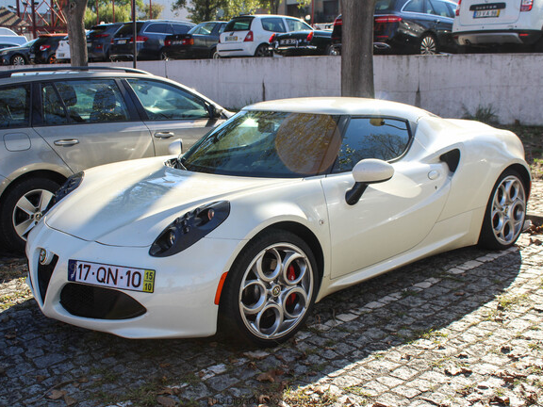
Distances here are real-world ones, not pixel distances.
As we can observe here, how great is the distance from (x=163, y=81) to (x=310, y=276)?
139 inches

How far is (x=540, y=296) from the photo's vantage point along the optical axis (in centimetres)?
462

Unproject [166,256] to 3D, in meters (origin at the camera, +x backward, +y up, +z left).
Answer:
(-3.42, -0.28, 0.56)

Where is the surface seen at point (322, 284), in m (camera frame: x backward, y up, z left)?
(-4.08, -0.51, -0.33)

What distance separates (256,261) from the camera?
143 inches

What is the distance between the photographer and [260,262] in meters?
3.66

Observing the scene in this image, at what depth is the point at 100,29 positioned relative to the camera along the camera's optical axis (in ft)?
74.8

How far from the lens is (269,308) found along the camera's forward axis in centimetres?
380

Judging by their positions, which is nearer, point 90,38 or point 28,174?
point 28,174

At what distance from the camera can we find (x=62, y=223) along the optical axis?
3942 mm

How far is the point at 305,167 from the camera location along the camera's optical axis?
4.21m

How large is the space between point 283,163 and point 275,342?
3.91ft

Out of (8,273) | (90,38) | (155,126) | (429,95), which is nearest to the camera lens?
(8,273)

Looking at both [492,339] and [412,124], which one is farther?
[412,124]

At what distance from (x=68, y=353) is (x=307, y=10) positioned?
6117 centimetres

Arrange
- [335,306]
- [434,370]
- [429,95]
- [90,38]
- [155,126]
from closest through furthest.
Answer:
[434,370] → [335,306] → [155,126] → [429,95] → [90,38]

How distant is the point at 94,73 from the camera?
6332 millimetres

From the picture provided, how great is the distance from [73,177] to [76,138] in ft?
3.74

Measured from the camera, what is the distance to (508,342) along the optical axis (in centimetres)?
389

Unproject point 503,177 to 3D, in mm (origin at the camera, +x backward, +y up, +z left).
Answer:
(-5439, 219, -1966)

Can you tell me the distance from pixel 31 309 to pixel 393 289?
2613 mm

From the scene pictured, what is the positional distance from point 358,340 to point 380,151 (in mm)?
1396

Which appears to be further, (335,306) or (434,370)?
(335,306)
